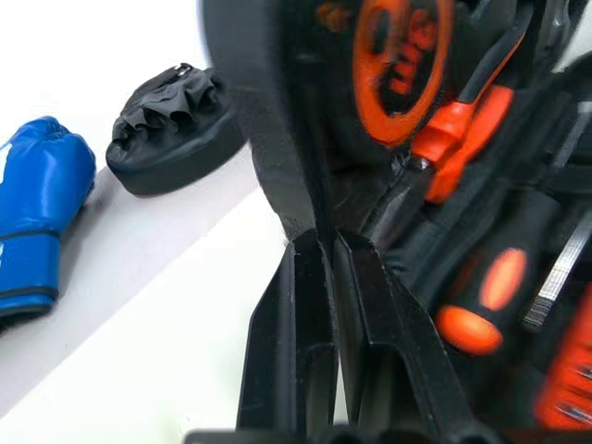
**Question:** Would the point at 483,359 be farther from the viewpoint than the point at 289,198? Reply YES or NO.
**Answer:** YES

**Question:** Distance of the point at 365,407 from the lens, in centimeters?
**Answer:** roughly 6.5 centimetres

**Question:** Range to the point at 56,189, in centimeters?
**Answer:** roughly 37.8 centimetres

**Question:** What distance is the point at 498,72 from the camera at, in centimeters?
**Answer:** roughly 14.9 centimetres

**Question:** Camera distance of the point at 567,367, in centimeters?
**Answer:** roughly 11.6 centimetres

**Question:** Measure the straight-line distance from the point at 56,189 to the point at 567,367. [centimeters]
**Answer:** roughly 43.4 centimetres

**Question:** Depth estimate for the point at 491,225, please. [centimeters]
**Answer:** roughly 15.4 centimetres

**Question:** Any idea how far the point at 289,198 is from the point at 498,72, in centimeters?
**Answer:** roughly 11.6 centimetres

